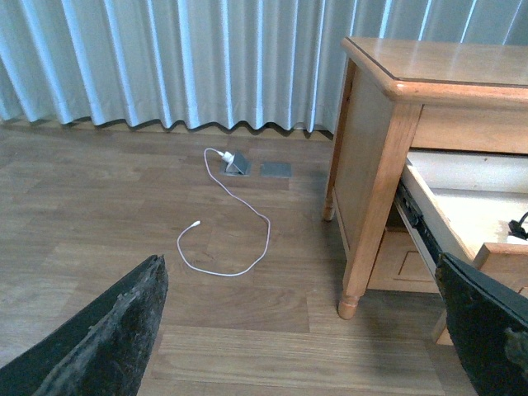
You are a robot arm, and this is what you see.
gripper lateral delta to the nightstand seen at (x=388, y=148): Right: 17cm.
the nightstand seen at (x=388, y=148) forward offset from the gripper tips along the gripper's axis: 37cm.
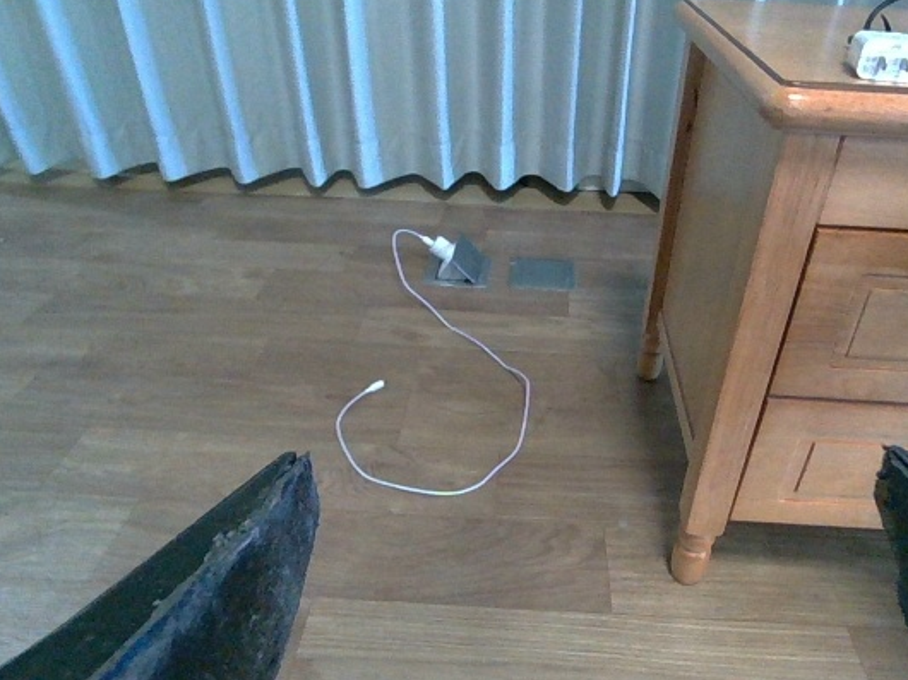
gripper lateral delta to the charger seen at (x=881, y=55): Right: 21cm.
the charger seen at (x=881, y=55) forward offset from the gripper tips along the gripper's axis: 37cm.
